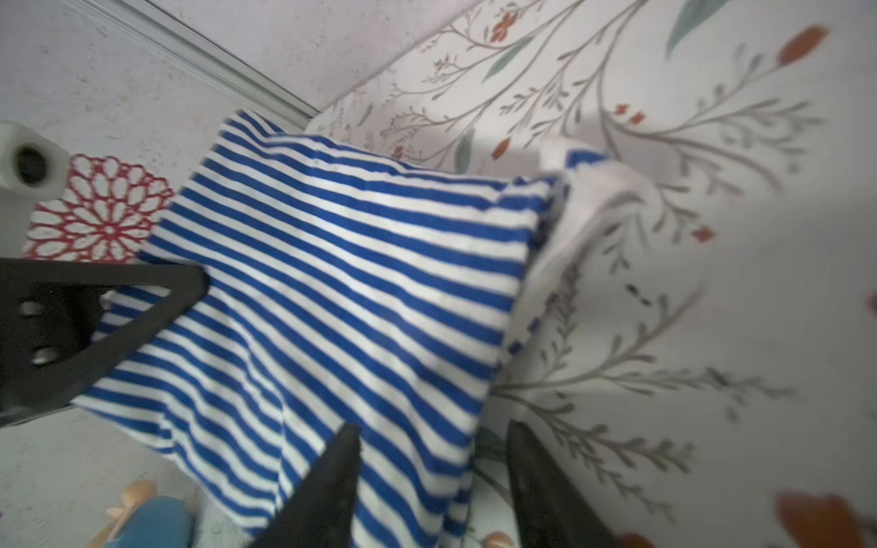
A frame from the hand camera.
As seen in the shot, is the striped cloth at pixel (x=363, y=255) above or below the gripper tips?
Above.
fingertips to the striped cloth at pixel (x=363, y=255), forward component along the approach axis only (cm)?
6.2 cm.
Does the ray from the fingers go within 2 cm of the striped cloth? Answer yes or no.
No.
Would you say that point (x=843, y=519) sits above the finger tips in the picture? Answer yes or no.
No.
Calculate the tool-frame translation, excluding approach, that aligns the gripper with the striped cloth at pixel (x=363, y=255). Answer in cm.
Left: 3.3 cm / up: 3.2 cm.
